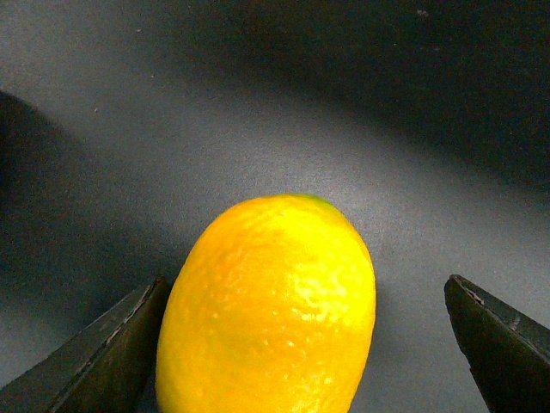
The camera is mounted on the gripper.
> From the camera, how far is the lemon at (x=267, y=310)?
Options: 2.8 inches | 5.1 inches | 9.2 inches | 16.6 inches
2.8 inches
